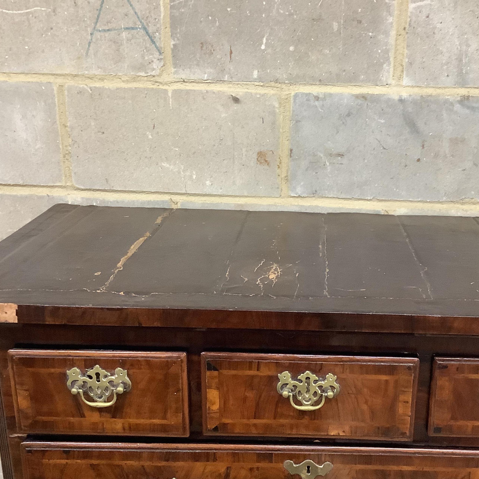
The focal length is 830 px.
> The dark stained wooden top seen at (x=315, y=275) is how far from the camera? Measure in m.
~1.304 metres.
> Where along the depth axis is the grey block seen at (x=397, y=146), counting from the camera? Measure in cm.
~168.4 centimetres.
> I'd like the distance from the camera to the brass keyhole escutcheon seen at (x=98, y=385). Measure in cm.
~124.7 centimetres.
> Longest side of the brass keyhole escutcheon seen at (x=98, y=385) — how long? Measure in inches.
~3.9 inches.
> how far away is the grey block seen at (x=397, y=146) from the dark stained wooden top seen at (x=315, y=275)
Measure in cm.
~49.4 centimetres.
